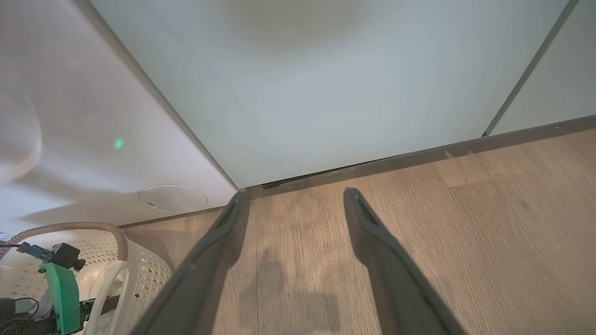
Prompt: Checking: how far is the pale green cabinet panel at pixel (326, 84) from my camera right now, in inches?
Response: 9.4in

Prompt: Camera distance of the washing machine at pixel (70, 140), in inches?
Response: 9.9in

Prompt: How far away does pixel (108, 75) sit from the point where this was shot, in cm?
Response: 19.7cm

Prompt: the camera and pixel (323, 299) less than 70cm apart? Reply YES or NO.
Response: YES

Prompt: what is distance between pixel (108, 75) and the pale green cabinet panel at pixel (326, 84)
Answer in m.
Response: 0.203m

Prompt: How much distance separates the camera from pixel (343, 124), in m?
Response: 0.294m

